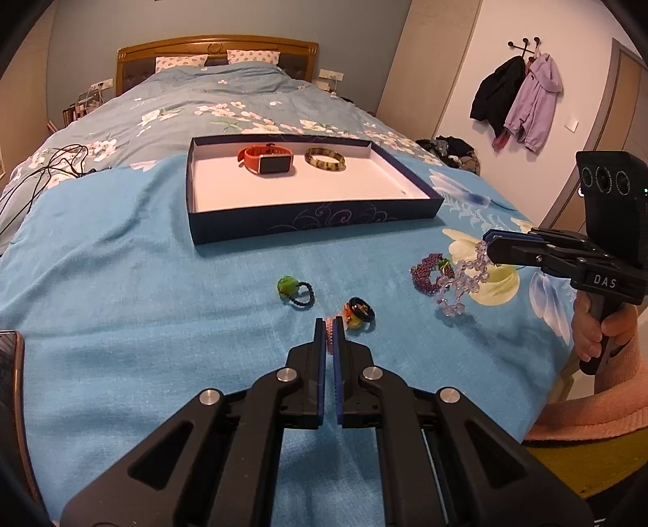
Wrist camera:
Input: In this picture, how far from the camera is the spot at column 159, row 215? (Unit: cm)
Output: 19.8
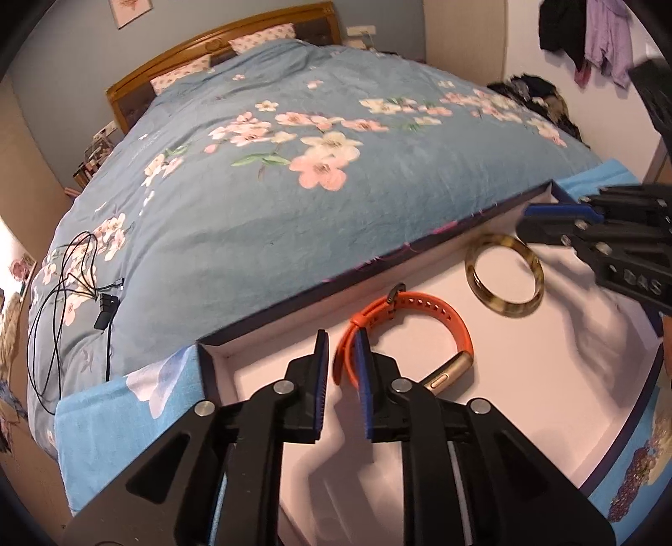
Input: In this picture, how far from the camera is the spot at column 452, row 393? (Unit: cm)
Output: 11.9
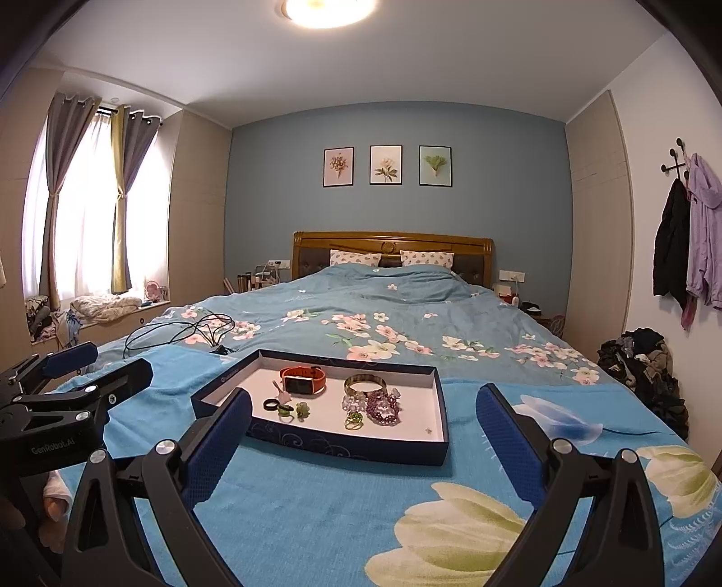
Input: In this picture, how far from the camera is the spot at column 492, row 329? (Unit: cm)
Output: 104.5
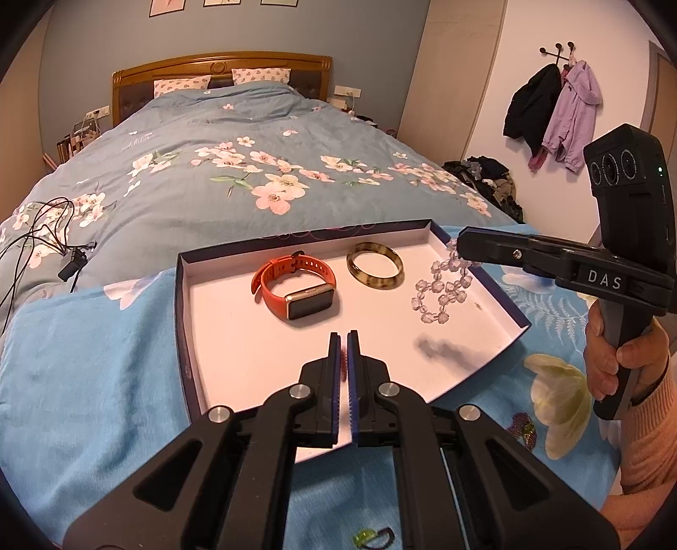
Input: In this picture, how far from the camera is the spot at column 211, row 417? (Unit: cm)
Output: 6.2
